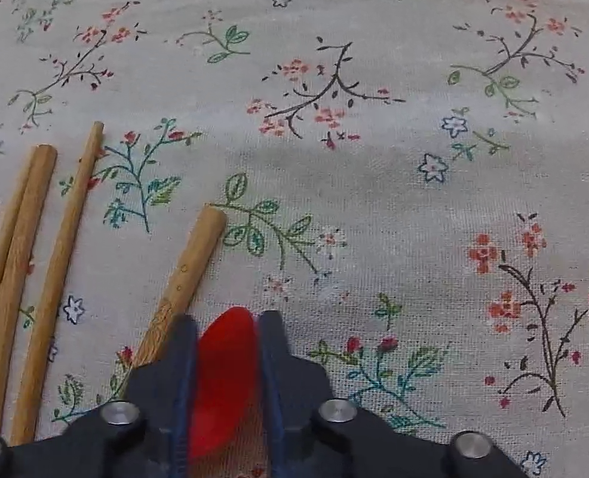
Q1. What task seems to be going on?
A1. Picking up or placing an object

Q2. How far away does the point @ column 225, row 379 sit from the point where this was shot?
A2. 9.9 centimeters.

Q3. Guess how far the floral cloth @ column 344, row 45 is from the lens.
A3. 15.9 centimeters.

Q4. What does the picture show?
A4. A dark gripper with a smooth red object between its fingers is above a floral cloth with several wooden sticks or handles lying on it.

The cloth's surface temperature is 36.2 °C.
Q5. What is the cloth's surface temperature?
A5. The cloth's surface temperature is 36.2 °C.

